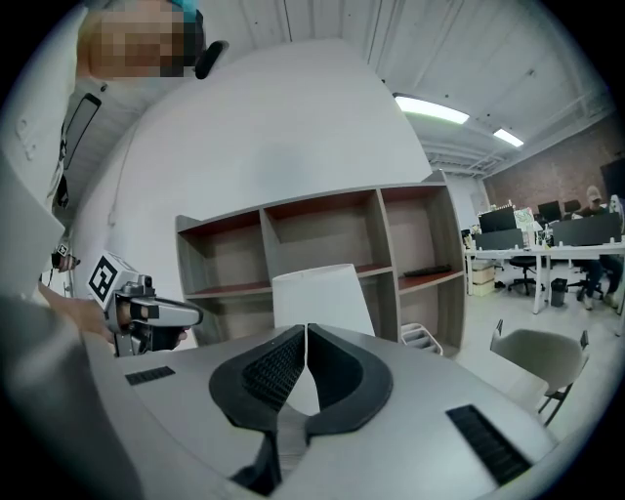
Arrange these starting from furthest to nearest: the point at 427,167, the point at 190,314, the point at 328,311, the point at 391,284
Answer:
1. the point at 427,167
2. the point at 391,284
3. the point at 190,314
4. the point at 328,311

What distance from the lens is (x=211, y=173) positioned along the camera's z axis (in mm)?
531

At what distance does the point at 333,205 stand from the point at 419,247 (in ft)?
1.146

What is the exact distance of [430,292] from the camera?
1.513ft

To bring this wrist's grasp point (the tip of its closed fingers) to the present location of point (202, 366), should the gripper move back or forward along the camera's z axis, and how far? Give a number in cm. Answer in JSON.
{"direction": "back", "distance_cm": 6.5}

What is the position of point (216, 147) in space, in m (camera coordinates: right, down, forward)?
(-0.453, -0.479, 0.540)

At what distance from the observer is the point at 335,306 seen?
5.85 inches

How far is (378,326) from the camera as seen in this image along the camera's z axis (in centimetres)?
46.6

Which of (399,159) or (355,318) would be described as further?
(399,159)

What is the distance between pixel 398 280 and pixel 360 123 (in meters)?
0.652

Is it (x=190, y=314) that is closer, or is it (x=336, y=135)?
(x=190, y=314)

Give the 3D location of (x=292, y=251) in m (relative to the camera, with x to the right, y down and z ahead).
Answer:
(-0.068, 0.006, 0.490)

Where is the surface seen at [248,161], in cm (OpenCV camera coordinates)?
(-26.1, -35.9, 52.3)

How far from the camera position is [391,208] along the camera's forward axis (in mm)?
484

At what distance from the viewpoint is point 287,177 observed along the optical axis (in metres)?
0.508

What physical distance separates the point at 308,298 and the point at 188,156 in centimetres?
91.3

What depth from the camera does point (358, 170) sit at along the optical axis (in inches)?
19.43

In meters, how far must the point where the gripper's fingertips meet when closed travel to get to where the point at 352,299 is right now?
0.071

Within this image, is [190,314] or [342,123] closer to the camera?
[190,314]

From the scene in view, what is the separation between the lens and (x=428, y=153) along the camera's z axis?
106.19 inches

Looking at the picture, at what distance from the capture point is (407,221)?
47.7 centimetres

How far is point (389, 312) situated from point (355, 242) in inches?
9.66

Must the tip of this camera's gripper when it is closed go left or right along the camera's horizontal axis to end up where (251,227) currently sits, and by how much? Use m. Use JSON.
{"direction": "left", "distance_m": 0.212}

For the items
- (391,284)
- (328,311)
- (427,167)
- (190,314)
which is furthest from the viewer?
(427,167)

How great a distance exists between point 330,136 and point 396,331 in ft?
2.365

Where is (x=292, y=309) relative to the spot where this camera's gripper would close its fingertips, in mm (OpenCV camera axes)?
(-15, 12, 47)

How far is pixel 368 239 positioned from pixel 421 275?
8.45 inches
